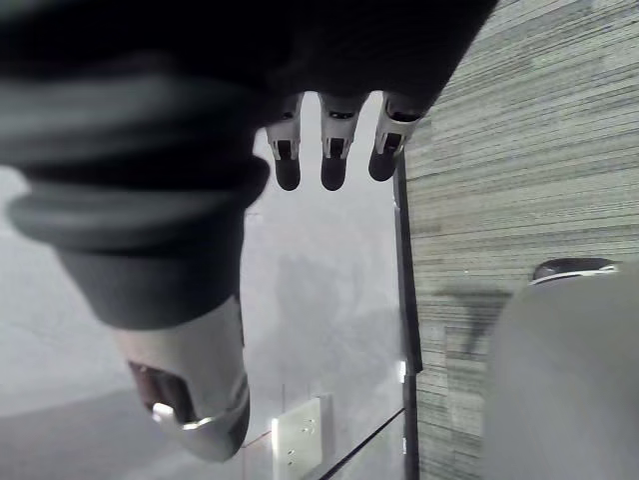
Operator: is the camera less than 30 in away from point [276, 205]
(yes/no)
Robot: yes
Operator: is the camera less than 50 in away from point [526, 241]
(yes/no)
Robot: yes
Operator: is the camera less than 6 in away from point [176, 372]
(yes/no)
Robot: yes
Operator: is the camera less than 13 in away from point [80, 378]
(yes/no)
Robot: yes
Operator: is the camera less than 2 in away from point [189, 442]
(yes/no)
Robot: no
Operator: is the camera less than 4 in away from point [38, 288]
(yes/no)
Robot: no
